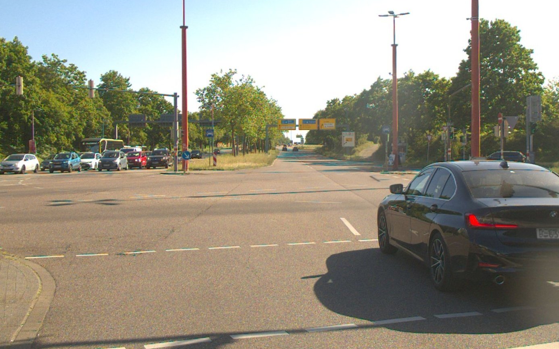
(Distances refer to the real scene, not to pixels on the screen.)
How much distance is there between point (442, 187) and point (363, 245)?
3.27 meters

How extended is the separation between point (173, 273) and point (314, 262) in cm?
207

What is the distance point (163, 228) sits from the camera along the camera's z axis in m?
13.0

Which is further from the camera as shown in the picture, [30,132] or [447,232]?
[30,132]

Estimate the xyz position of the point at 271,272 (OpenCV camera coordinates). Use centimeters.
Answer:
(-10, 122, 855)

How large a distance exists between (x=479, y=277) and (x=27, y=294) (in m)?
4.89

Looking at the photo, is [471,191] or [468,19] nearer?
[471,191]

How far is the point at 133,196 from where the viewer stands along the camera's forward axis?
21.6 meters

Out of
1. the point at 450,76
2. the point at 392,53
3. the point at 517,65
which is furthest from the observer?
the point at 450,76

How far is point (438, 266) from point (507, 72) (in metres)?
61.9

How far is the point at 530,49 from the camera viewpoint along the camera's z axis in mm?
67509

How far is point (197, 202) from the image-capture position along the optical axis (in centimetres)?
1954

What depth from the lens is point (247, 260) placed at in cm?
969

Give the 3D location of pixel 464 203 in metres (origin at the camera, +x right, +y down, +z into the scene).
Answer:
(2.04, 0.31, 7.21)

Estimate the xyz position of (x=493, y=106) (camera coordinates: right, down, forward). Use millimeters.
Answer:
(20862, -6345, 63163)

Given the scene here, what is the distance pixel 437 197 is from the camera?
8.02 m

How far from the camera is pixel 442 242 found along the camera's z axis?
7.47 m

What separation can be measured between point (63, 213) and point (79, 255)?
263 inches

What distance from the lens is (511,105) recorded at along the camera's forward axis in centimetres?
6201

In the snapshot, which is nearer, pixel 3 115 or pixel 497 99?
pixel 497 99

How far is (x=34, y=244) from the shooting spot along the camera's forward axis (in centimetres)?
1115

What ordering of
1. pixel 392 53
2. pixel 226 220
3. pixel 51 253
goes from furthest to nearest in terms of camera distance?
pixel 392 53 → pixel 226 220 → pixel 51 253

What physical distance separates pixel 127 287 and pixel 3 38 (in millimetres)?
65042
